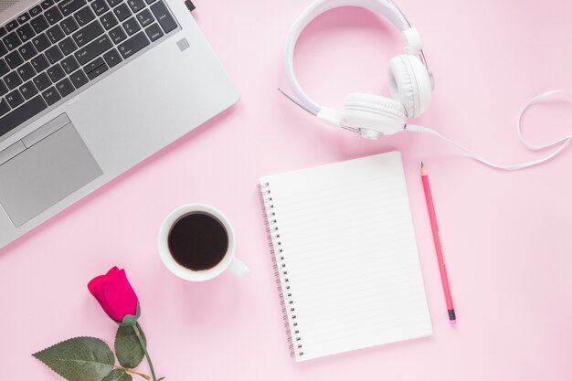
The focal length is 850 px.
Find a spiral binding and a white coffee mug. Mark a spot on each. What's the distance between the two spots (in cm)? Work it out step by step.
Spiral binding: at (281, 272), depth ~ 97.1 cm
White coffee mug: at (202, 273), depth ~ 92.5 cm
Gap across the image ~ 8.7 cm
Depth gap = 97.1 - 92.5 = 4.6 cm
Distance = sqrt(gap across the image**2 + depth gap**2) = sqrt(8.7**2 + 4.6**2) = 9.8 cm
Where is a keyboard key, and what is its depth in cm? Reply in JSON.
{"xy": [93, 49], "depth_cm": 91.3}
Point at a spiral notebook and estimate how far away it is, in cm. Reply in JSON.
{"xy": [345, 256], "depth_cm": 97.8}
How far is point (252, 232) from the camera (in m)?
0.98
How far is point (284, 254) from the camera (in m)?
0.97
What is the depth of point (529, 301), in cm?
100.4
